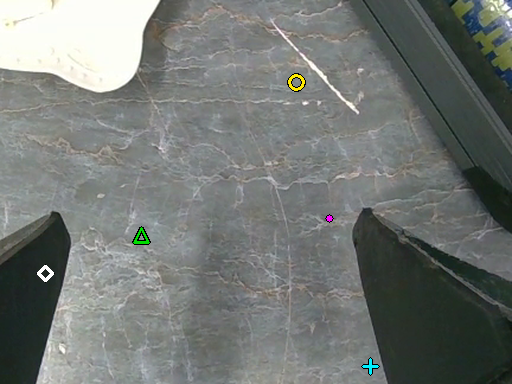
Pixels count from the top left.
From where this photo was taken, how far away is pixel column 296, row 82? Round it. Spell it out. twenty-seven centimetres
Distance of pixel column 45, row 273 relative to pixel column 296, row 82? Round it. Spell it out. eighteen centimetres
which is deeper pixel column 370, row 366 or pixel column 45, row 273 pixel column 370, row 366
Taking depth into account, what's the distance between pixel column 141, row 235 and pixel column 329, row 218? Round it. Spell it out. nine centimetres
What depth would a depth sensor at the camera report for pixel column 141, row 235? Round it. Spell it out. twenty-five centimetres
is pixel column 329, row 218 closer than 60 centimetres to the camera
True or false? true
